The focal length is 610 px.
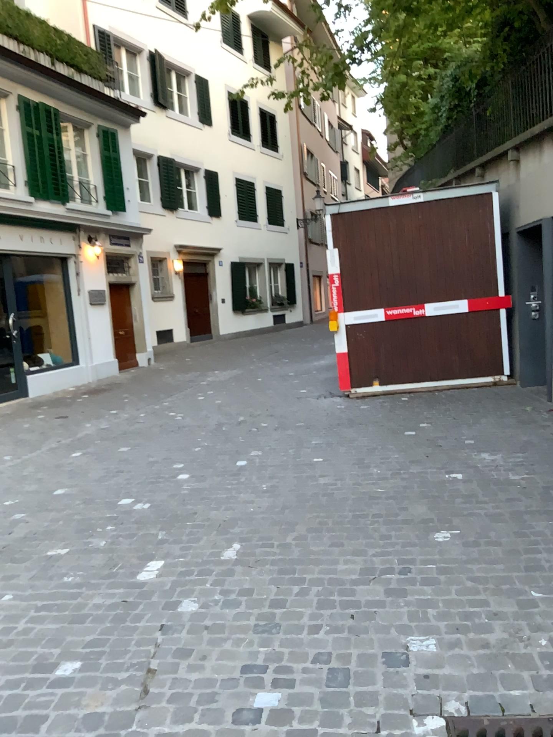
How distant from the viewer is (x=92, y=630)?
2643 millimetres

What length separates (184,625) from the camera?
8.58 ft

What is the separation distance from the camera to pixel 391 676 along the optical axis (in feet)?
7.10

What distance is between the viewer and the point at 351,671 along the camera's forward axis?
2.21 m

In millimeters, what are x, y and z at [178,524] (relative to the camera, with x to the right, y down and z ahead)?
(-613, 1037, 3889)

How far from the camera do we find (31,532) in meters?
4.00

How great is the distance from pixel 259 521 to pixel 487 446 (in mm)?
2119

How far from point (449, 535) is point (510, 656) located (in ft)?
3.52

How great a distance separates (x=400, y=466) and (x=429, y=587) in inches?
77.4

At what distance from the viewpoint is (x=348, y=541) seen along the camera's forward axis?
3.35 metres

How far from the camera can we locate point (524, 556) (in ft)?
9.75

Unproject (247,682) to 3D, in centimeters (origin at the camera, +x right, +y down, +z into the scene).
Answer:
(-10, 115, 219)

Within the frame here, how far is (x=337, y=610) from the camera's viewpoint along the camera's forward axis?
2617 mm

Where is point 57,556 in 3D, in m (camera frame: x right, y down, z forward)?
(-1.26, 1.13, 3.56)

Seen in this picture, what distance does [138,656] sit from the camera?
95.0 inches

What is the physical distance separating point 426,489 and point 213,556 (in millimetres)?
1558
